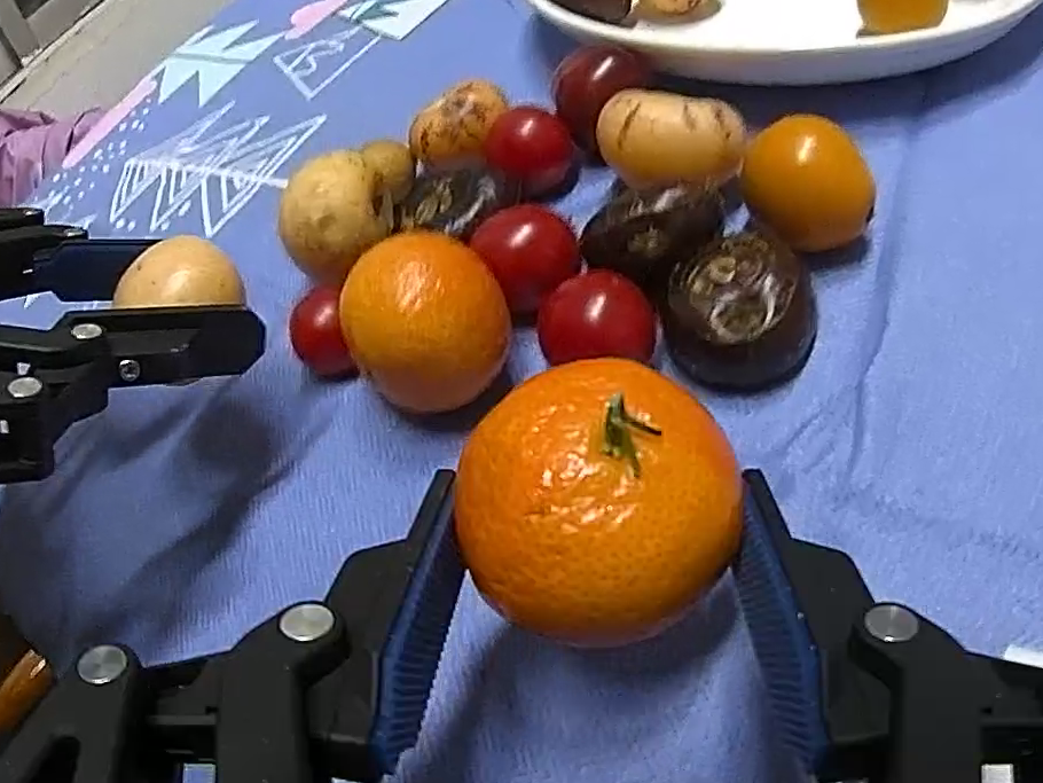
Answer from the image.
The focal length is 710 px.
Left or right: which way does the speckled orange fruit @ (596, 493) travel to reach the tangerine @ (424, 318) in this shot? left
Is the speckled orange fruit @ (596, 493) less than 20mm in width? no
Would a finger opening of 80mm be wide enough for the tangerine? yes
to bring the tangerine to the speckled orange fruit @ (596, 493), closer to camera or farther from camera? closer
